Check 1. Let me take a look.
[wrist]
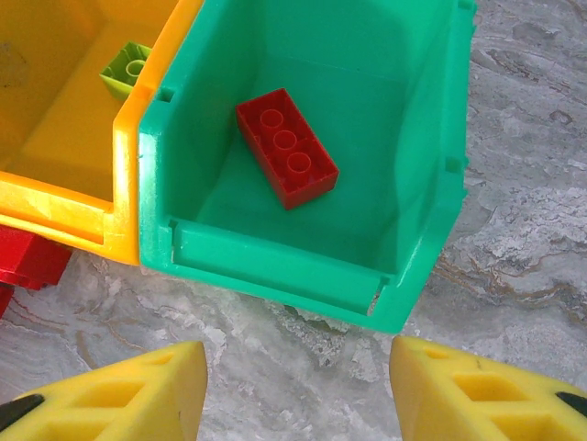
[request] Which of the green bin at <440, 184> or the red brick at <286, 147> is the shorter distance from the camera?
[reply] green bin
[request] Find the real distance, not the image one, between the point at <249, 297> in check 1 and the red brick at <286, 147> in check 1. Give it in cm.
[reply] 8.5
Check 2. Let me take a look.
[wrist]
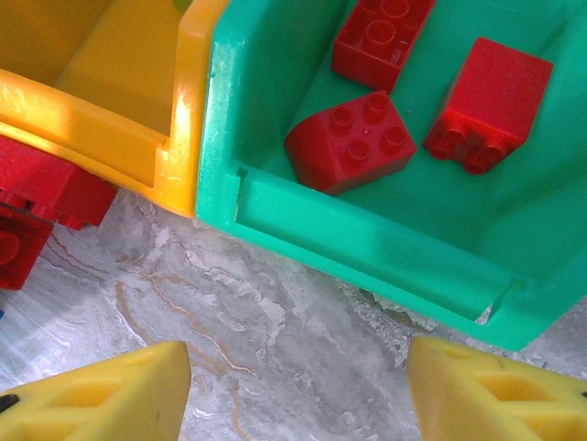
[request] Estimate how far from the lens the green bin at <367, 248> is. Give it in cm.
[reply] 11.7
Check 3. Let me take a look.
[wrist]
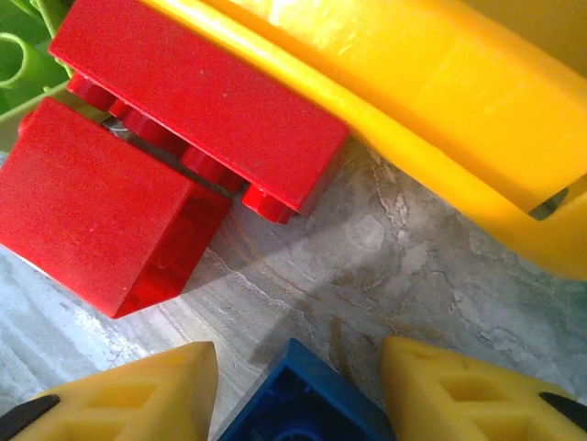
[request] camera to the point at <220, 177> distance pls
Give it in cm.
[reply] 7.8
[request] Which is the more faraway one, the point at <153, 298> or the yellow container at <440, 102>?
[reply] point at <153, 298>
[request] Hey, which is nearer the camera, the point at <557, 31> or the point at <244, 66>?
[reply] point at <244, 66>
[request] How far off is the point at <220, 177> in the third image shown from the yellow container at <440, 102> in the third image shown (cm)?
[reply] 4.6
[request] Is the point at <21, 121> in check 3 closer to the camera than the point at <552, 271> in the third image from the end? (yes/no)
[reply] yes
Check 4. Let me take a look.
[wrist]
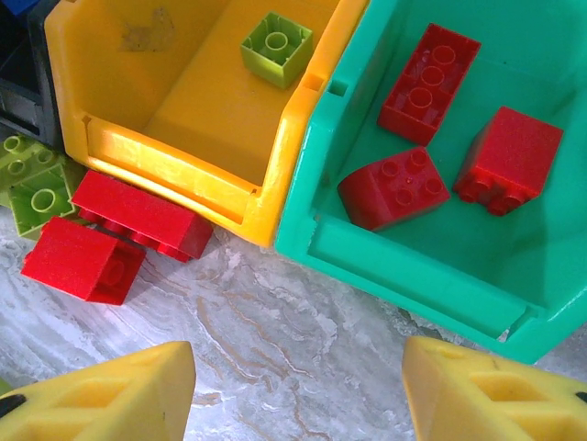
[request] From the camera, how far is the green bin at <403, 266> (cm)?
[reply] 14.9
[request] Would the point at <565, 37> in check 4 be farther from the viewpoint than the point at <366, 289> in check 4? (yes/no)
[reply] yes
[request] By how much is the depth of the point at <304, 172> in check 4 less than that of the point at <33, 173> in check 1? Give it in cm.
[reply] 6.8
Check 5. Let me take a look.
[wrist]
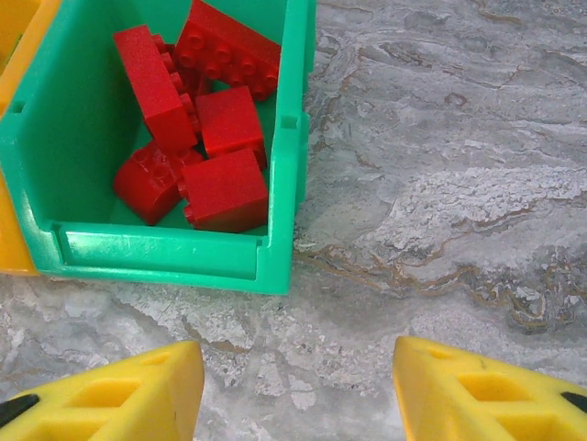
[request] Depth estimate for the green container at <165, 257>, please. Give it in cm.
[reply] 16.1
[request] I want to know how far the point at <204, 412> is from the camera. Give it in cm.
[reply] 17.1
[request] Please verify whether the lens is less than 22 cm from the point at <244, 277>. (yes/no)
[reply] yes
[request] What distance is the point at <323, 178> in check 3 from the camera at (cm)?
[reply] 7.4
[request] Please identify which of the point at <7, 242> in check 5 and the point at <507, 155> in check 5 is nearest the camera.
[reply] point at <7, 242> in check 5
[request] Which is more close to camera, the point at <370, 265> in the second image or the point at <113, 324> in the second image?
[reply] point at <370, 265> in the second image
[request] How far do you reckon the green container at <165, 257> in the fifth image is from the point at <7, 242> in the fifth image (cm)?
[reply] 7.2
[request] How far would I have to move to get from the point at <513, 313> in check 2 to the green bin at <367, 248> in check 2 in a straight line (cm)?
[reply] 4.8
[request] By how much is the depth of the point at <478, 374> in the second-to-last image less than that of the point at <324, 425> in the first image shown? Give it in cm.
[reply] 9.6
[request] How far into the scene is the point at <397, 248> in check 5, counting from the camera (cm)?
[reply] 20.0
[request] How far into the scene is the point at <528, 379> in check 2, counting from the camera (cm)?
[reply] 6.9
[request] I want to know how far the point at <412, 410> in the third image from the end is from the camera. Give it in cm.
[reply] 7.0
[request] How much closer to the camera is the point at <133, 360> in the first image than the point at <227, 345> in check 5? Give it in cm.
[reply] 10.4
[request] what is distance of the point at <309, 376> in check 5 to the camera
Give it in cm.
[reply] 17.6
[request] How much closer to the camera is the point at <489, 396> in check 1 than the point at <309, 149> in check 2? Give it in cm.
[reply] 7.9
